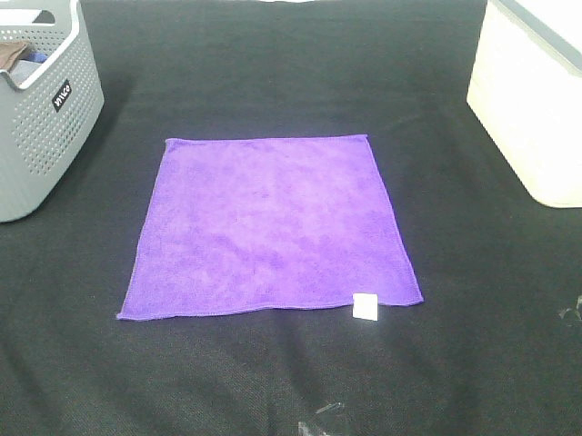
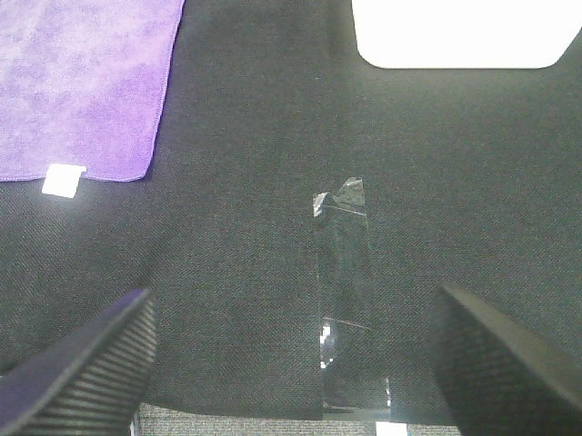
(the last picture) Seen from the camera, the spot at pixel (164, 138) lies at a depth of 41 cm.
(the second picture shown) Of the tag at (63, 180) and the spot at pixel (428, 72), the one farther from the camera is the spot at pixel (428, 72).
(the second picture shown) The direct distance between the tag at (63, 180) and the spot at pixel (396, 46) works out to 32 cm.
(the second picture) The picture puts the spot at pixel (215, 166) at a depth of 39 cm.
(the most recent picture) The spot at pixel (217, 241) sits 35 cm from the camera.
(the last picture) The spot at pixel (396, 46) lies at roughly 44 cm from the camera.
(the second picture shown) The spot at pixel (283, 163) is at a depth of 39 cm.
